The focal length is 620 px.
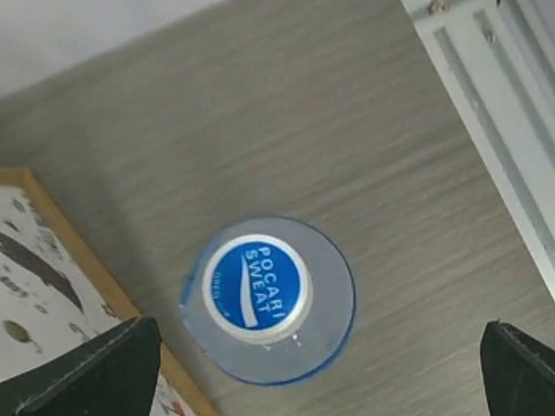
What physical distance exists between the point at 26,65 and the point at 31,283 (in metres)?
0.158

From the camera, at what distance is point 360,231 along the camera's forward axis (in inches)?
14.95

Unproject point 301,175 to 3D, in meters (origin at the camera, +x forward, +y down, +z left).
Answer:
(0.389, -0.020, -0.015)

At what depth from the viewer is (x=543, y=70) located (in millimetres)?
417

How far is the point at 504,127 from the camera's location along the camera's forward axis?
1.325 ft

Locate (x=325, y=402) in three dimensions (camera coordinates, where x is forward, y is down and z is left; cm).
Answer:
(36.1, 11.6, -2.8)

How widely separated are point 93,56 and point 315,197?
0.169 meters

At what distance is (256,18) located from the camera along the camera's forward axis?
16.22 inches

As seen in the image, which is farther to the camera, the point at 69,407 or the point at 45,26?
the point at 45,26

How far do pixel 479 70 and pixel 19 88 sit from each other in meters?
0.298

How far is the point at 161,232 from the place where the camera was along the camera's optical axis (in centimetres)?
38.9

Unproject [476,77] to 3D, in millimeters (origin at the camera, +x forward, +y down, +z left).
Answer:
(413, -87, -133)

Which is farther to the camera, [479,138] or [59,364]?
[479,138]

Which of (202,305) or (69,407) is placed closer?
(69,407)

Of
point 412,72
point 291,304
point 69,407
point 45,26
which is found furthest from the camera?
point 412,72

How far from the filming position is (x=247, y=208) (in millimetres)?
388

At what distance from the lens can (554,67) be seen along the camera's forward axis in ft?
1.369

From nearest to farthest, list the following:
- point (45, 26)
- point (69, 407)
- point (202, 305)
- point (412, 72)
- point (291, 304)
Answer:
point (69, 407) < point (291, 304) < point (202, 305) < point (45, 26) < point (412, 72)

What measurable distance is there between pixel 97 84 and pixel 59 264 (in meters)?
0.124

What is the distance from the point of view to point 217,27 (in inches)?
16.25

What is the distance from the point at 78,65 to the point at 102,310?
0.527 feet

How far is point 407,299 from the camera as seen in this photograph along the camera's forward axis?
369mm

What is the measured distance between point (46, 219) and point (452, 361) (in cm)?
25.9
